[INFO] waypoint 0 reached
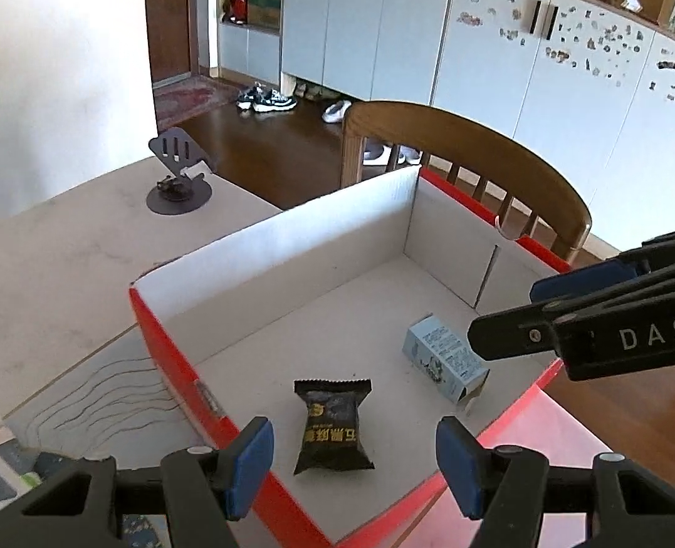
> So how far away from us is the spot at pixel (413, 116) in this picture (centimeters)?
74.8 cm from the camera.
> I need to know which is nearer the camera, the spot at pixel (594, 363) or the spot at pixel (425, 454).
The spot at pixel (594, 363), I think.
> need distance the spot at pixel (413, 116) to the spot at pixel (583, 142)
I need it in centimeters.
~121.6 cm
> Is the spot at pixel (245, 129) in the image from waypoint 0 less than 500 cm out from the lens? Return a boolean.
True
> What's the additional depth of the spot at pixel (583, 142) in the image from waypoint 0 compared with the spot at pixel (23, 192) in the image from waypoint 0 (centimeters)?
Around 54.2 cm, I think.
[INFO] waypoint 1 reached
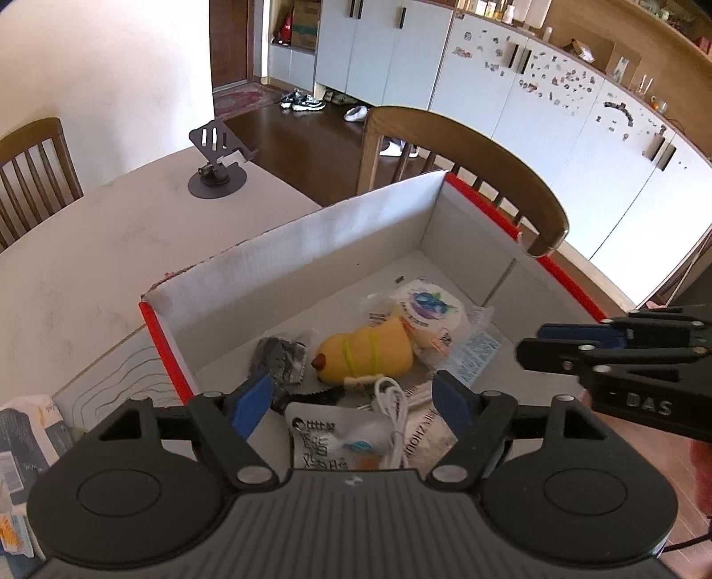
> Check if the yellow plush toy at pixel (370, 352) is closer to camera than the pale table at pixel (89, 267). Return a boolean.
True
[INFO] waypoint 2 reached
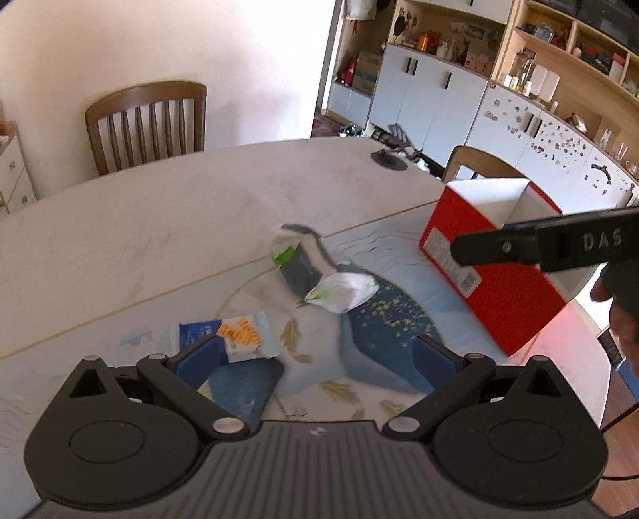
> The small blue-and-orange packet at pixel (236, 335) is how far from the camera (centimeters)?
The small blue-and-orange packet at pixel (236, 335) sits about 25.9 cm away.
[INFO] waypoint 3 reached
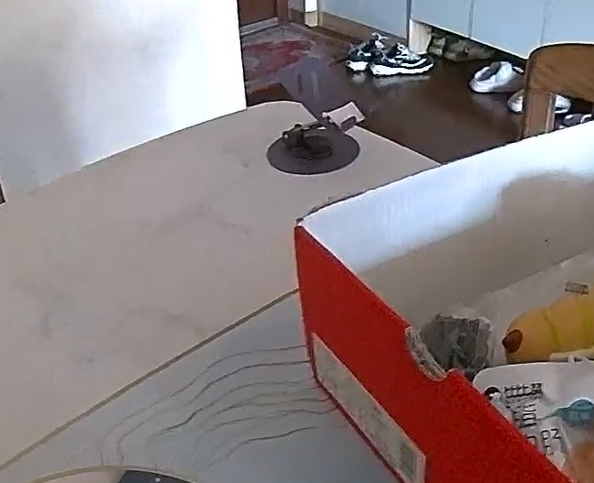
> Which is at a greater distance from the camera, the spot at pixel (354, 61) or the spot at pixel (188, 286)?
The spot at pixel (354, 61) lies farther out.
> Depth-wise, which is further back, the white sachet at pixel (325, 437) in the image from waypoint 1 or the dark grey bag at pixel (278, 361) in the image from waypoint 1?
That's the dark grey bag.
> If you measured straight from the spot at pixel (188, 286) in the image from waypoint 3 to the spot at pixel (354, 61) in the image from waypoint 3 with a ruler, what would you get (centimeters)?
My estimate is 237.1 cm.
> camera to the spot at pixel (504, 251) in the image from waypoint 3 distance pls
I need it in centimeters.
Looks like 42.7 cm.
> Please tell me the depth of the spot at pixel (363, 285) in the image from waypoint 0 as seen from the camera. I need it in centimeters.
Roughly 45.8 cm.
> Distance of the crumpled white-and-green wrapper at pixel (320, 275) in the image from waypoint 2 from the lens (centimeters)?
That's 28.4 cm.
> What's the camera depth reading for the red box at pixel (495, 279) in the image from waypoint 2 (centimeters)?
Maybe 30.5 cm.
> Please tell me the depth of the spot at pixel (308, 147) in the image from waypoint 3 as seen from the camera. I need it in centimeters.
Estimated at 62.8 cm.
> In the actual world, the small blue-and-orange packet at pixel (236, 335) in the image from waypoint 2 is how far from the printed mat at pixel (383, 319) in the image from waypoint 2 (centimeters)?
My estimate is 15.7 cm.
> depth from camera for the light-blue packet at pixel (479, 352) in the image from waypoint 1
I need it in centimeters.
Somewhere near 27.0 cm.
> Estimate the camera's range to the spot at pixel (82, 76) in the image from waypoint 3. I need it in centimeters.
About 125.5 cm from the camera.
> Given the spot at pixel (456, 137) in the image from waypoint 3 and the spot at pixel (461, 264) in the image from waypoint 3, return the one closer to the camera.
The nearer one is the spot at pixel (461, 264) in the image from waypoint 3.
